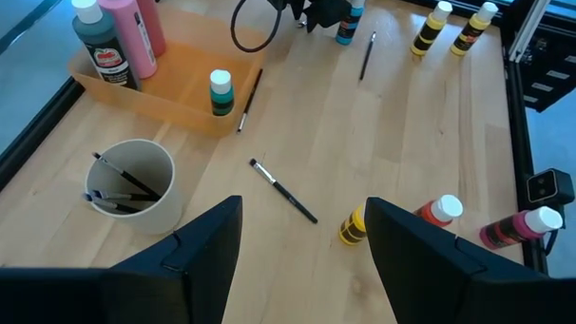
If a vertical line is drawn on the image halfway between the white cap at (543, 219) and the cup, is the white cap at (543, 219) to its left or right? right
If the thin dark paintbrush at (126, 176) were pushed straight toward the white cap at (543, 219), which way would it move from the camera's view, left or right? right
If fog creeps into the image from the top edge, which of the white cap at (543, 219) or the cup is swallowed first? the cup
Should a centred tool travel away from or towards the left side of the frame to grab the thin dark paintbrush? towards
